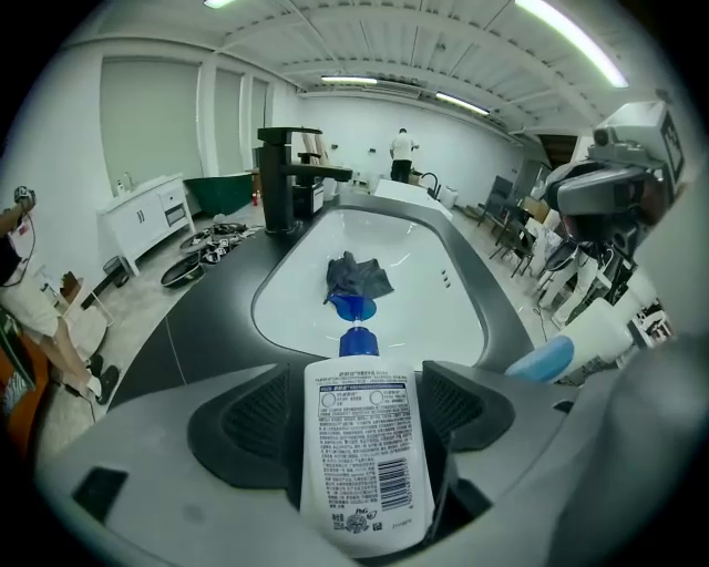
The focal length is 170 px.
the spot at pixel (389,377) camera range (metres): 0.09
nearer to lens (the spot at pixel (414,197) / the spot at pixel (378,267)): spot at pixel (378,267)
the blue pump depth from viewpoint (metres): 0.12
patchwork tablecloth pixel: not visible
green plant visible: no
